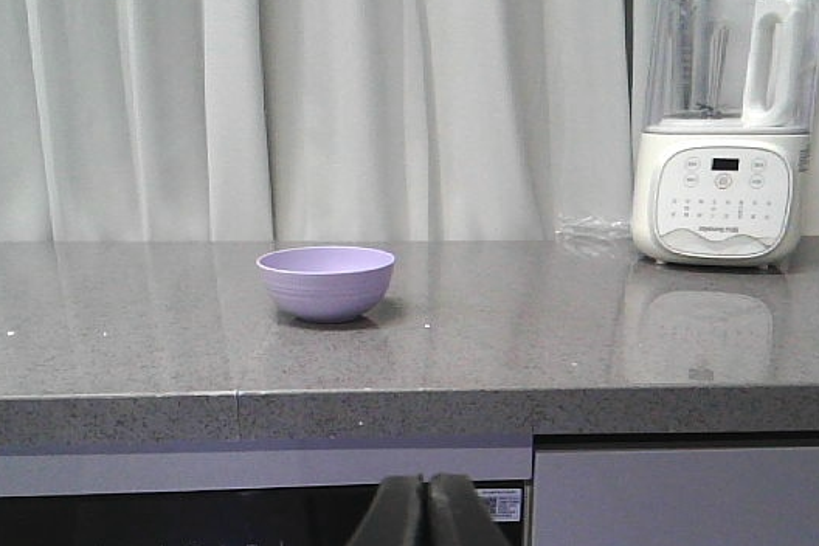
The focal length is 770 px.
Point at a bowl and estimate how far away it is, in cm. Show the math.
Location: (320, 283)
Edge pixels: (266, 283), (388, 283)
Apparent size = 388 − 266 = 122 px
Real size ≈ 11.4 cm
Distance = focal length × real size / apparent size = 770 × 11.4 / 122 = 72.0 cm
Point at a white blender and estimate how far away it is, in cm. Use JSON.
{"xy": [736, 55], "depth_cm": 97.0}
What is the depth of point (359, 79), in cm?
112.6
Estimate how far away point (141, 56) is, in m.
1.09
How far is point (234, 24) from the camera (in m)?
1.08
